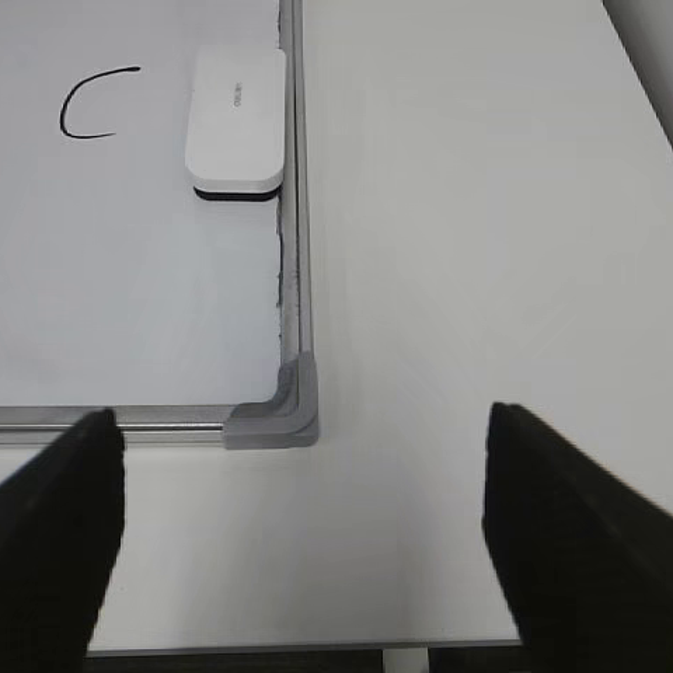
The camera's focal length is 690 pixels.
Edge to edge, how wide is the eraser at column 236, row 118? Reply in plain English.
Edge to edge, the eraser at column 236, row 118 spans 61 millimetres.
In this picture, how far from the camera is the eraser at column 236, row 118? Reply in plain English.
From the viewpoint of this photo, the eraser at column 236, row 118 is 444 millimetres away.
